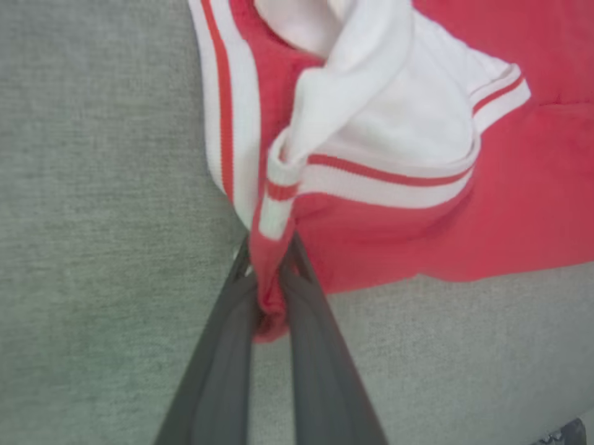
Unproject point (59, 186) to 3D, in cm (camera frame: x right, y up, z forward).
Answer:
(-7.8, 1.2, 9.4)

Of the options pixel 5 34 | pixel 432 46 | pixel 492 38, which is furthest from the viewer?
pixel 492 38

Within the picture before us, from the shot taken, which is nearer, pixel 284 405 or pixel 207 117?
pixel 207 117

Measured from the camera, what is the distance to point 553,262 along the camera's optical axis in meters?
0.174

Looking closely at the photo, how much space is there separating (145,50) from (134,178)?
0.046 metres

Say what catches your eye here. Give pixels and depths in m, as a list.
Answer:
- garment (448, 186): 0.115 m

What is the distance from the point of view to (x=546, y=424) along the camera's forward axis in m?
0.205

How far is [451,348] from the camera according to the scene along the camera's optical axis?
0.521 ft

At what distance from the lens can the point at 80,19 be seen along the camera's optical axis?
94 millimetres

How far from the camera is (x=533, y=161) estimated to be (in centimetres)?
15.8

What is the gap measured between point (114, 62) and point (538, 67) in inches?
7.91

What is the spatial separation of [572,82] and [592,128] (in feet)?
0.093

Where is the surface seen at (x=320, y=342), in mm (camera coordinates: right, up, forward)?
(5, -26, 67)

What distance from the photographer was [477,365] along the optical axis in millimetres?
167

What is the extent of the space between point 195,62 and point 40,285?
0.305 ft

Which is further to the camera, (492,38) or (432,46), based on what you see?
(492,38)

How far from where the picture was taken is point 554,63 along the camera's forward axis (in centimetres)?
16.1

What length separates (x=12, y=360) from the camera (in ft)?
0.304
